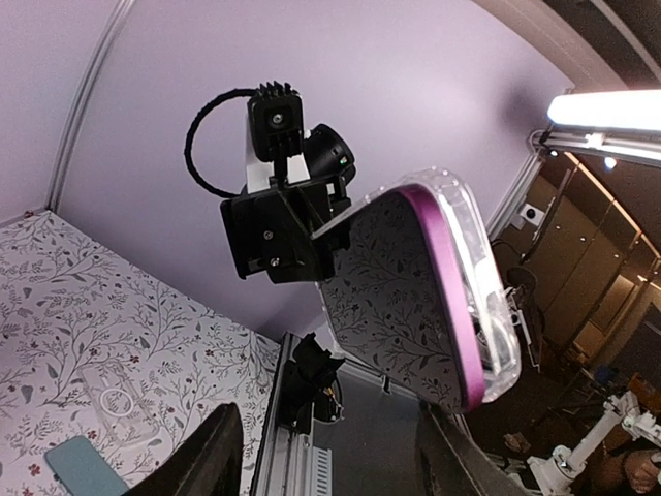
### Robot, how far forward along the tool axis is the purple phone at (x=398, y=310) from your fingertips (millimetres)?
33

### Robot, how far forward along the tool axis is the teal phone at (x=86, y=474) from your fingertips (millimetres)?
85

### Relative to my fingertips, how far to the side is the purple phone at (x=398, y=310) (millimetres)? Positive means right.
+23

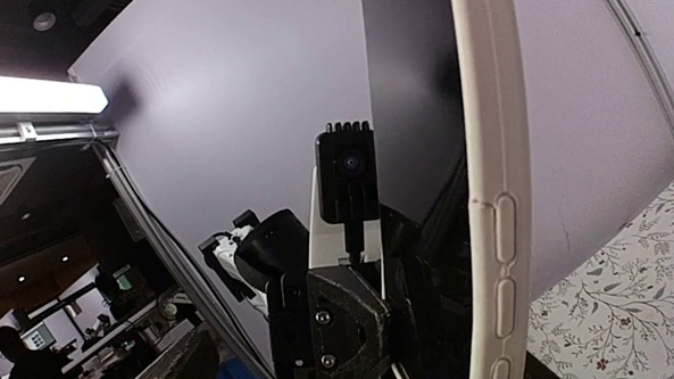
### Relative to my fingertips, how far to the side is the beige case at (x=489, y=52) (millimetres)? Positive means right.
+22

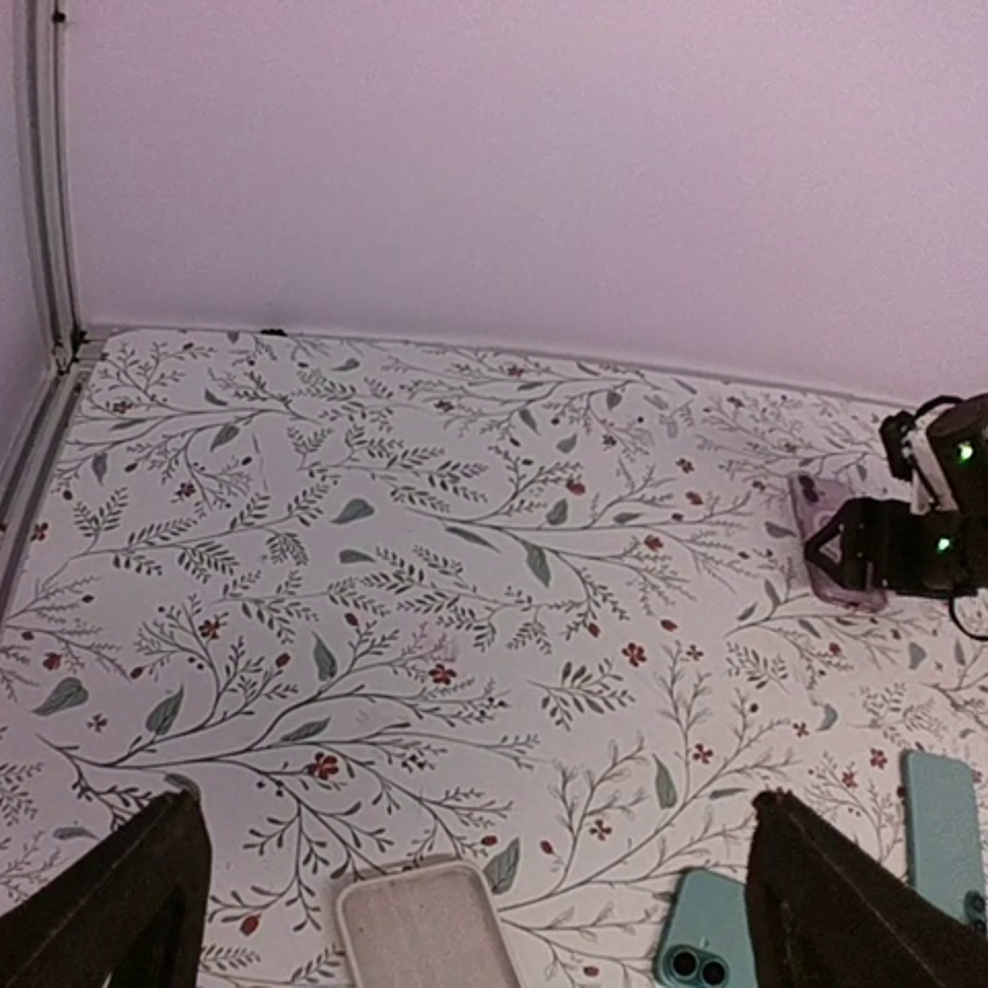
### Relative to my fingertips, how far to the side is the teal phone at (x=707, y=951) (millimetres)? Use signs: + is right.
+121

